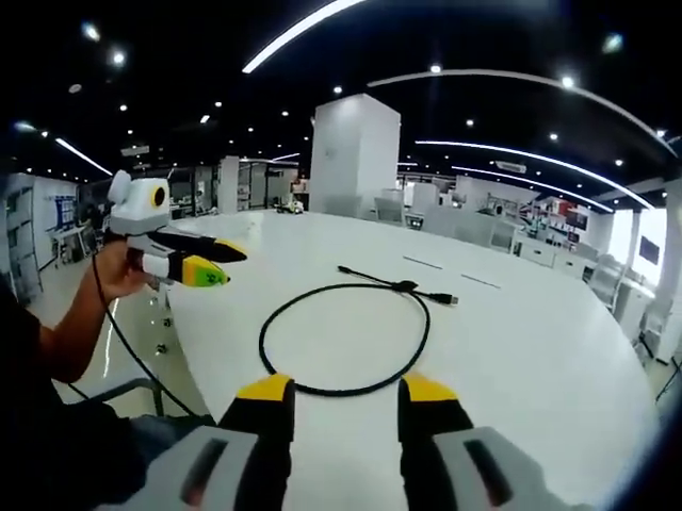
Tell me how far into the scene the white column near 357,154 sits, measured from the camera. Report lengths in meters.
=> 2.796 m
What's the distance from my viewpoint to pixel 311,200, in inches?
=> 138.0 in
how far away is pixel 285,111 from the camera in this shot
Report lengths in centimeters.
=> 336.6 cm
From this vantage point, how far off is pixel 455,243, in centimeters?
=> 98.5 cm
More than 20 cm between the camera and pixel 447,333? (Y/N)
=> Y
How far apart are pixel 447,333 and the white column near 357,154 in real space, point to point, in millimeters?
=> 3032 mm
